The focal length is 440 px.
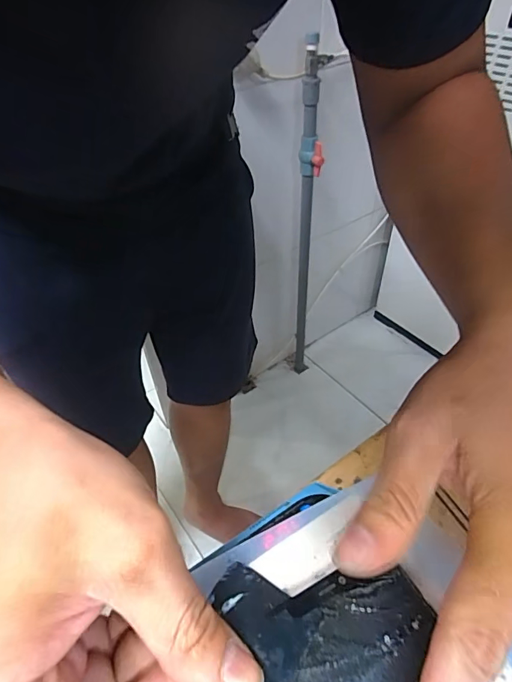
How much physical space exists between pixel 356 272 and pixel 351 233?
18.5 cm

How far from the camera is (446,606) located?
0.14 m

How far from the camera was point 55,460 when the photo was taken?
145 millimetres

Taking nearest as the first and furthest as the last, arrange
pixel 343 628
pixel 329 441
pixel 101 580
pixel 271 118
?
1. pixel 101 580
2. pixel 343 628
3. pixel 271 118
4. pixel 329 441

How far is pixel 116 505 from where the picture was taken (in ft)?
0.47

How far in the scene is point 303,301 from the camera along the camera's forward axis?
118.5cm

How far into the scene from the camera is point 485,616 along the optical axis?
135 millimetres

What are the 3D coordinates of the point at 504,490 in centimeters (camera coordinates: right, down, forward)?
(8.5, 5.1, 15.1)

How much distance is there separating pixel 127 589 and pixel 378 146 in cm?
33.3

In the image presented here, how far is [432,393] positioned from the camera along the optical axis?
0.18 m

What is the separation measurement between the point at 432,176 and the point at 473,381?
159 mm

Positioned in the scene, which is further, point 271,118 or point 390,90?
point 271,118

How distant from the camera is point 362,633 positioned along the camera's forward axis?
161mm

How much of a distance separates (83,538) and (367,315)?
55.52 inches

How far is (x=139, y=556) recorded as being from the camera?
13.7cm

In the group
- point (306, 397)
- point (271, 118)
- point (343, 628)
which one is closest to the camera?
point (343, 628)

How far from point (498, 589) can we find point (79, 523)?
132 mm

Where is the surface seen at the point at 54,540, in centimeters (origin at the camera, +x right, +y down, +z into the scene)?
(-6.0, 6.0, 13.2)

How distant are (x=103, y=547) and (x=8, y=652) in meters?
0.03

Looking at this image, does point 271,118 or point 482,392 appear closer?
point 482,392

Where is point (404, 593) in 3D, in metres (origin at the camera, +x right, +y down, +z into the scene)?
(0.057, 0.097, 0.170)

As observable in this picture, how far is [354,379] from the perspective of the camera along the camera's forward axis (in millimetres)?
1325

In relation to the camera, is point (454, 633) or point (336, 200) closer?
point (454, 633)
